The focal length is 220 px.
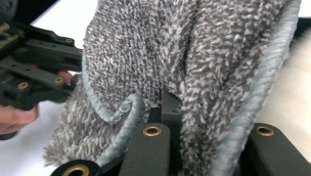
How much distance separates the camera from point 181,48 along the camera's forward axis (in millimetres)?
84

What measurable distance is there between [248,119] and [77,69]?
16.7cm

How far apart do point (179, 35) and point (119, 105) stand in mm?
55

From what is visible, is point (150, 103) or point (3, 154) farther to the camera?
point (3, 154)

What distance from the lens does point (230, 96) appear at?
72mm

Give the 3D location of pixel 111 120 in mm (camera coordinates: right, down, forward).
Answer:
(-23, 17, 121)

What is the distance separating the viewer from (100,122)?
132 mm

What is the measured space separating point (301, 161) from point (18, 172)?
31.0 cm

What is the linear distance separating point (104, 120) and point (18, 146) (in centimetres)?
23.2

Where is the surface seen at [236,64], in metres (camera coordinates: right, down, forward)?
(0.028, -0.008, 0.073)

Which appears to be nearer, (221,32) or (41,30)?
(221,32)

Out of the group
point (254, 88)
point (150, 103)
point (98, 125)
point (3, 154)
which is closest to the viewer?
point (254, 88)

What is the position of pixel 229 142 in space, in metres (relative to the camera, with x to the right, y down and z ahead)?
(0.023, 0.017, 0.068)

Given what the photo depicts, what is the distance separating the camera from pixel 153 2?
9.7cm

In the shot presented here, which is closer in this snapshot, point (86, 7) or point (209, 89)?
point (209, 89)

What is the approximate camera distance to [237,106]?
0.07m

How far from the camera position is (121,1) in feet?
0.40

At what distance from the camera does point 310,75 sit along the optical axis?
0.19 m

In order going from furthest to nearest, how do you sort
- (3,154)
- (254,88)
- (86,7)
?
(86,7) → (3,154) → (254,88)

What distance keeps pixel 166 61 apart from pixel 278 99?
0.15m

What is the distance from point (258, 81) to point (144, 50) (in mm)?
56

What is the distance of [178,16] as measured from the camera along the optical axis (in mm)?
84

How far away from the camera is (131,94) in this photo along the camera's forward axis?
113mm
